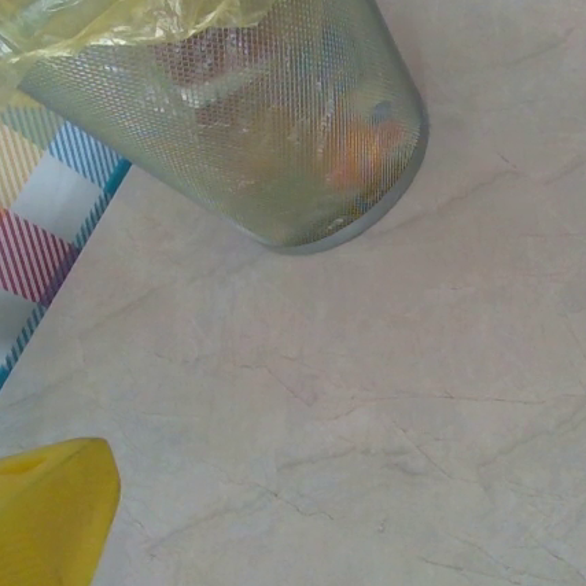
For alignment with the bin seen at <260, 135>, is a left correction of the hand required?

Yes

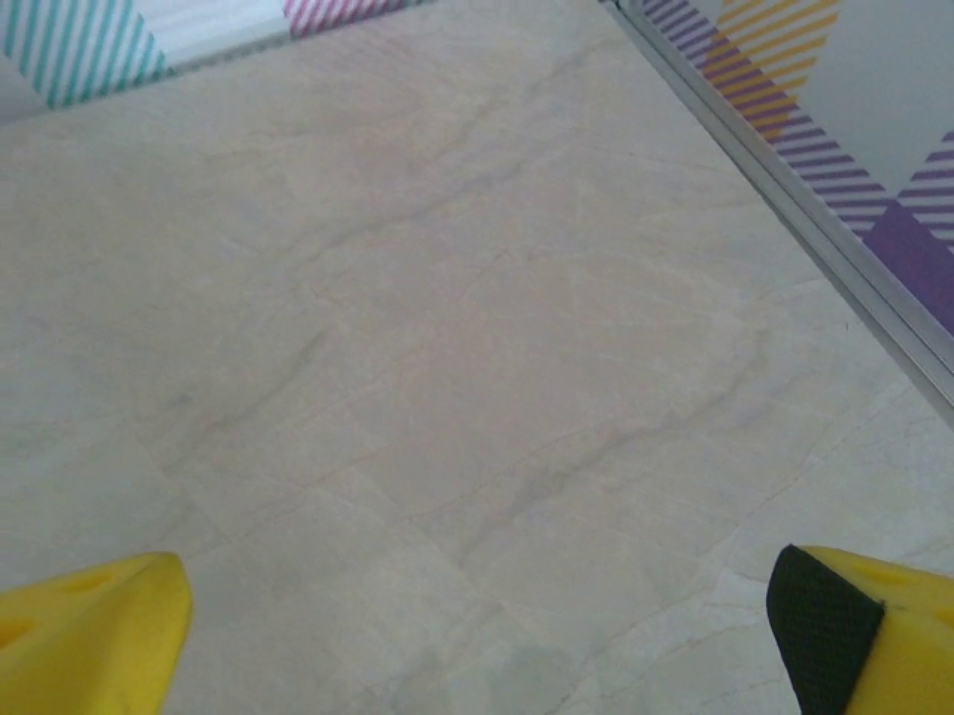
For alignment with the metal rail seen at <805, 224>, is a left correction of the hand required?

No

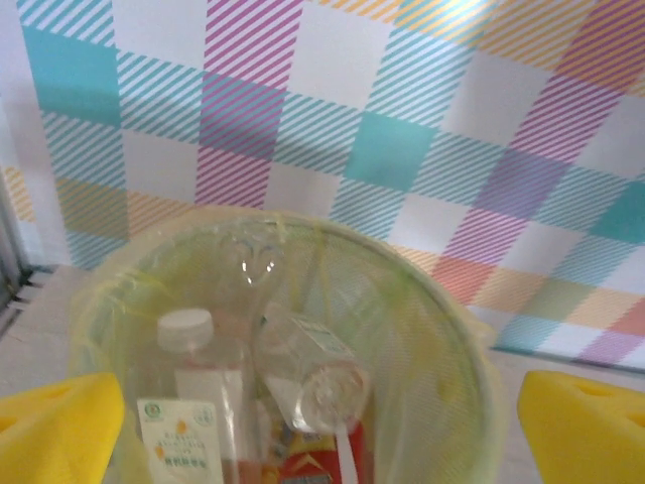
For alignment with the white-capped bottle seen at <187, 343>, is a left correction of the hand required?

Yes

